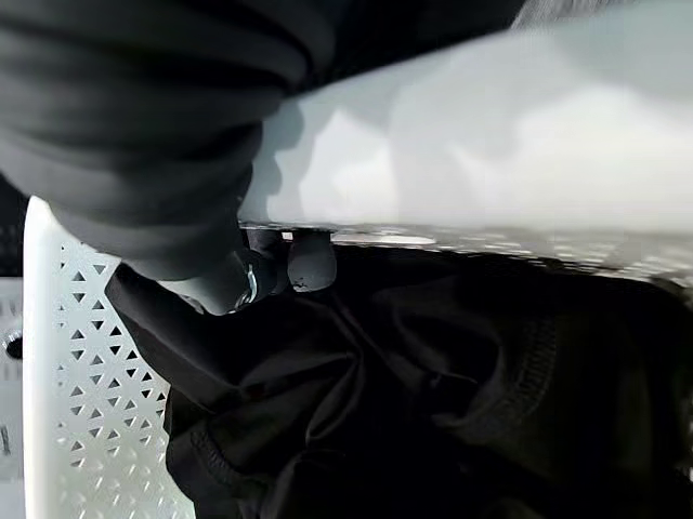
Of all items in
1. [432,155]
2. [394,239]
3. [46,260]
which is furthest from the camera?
[46,260]

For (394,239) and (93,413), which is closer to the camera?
(394,239)

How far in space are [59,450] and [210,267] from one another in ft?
0.540

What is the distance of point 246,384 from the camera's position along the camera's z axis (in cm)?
13.9

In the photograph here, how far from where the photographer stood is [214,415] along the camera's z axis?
0.159 m

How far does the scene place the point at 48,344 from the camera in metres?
0.154

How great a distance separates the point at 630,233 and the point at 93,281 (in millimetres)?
191

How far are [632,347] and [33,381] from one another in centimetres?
24.6

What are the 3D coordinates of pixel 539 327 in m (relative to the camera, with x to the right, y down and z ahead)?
(0.074, 0.018, 0.120)

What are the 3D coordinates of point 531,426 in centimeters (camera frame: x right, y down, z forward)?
(6.9, 5.2, 11.7)

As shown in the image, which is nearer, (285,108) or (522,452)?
(285,108)

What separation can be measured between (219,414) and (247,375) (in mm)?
34

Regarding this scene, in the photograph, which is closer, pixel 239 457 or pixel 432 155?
pixel 432 155

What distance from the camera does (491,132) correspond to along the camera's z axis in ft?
0.153

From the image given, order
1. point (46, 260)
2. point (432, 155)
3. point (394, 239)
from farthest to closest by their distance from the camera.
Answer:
1. point (46, 260)
2. point (394, 239)
3. point (432, 155)

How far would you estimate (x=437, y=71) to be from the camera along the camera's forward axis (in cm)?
4.7

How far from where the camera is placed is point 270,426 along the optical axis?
0.147 metres

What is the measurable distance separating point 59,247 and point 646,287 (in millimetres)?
232

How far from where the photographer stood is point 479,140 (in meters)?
0.048

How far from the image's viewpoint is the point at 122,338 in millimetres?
178

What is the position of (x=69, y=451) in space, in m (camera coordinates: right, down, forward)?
(-0.129, 0.087, 0.169)

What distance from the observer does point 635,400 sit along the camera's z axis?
0.117 meters
